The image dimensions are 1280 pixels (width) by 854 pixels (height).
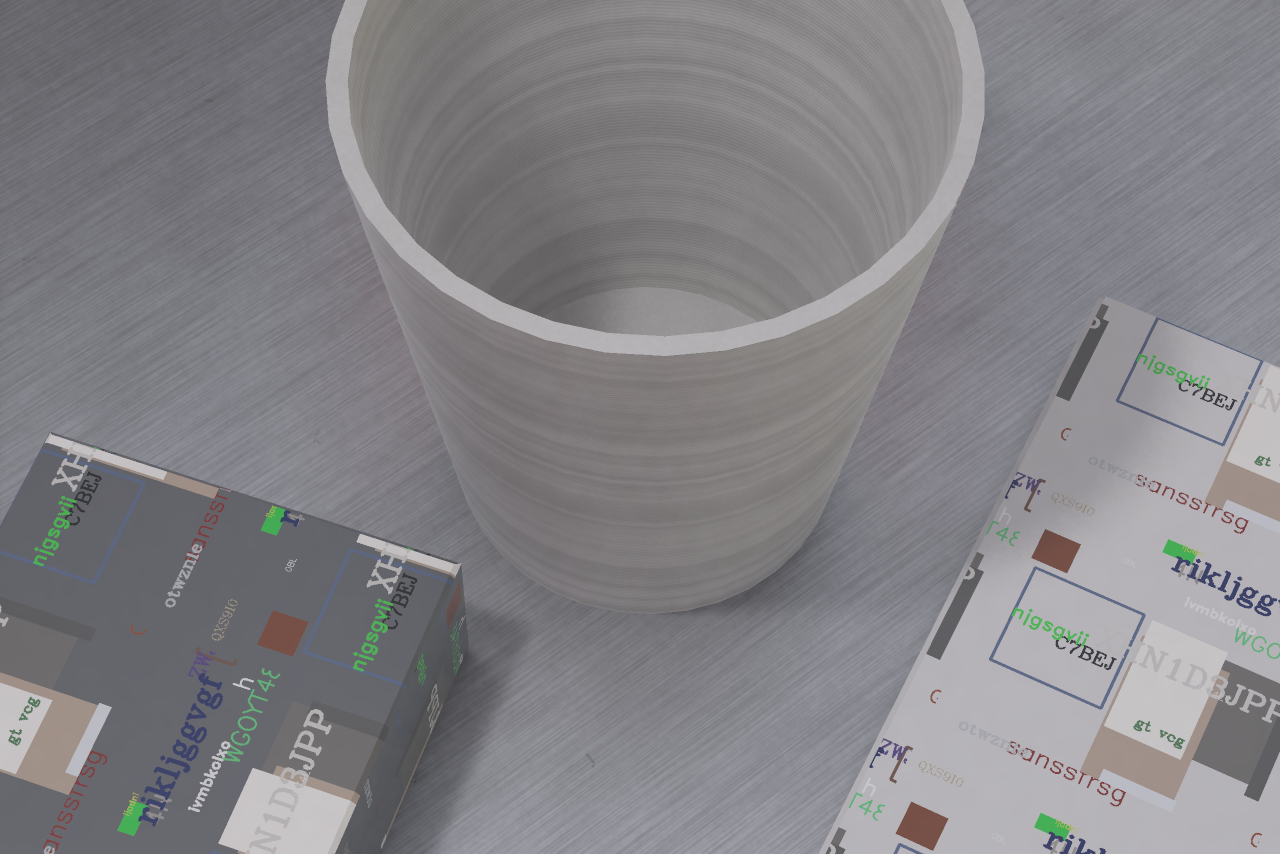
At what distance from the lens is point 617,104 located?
46.6 cm

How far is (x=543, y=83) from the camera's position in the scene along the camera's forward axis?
457 millimetres

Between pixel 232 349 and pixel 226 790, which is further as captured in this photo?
pixel 232 349

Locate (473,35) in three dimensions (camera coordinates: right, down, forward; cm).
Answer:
(-2.5, -5.8, 44.0)

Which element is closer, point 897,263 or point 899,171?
point 897,263

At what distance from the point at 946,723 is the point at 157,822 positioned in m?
0.119

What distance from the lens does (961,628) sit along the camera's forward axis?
0.459m

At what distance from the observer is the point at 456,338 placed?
398 mm

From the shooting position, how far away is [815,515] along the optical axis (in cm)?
47.1

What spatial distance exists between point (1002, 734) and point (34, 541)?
0.490ft

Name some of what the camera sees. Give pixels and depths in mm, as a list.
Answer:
- cup [653,234]: 490 mm

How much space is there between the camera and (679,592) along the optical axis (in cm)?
46.5

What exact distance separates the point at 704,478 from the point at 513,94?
7.3cm

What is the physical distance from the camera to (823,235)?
46.8 cm

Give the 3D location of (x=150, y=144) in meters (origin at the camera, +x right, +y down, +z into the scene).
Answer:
(-0.086, -0.050, 0.519)

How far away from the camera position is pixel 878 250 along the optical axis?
44.9cm

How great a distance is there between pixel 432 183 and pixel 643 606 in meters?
0.076
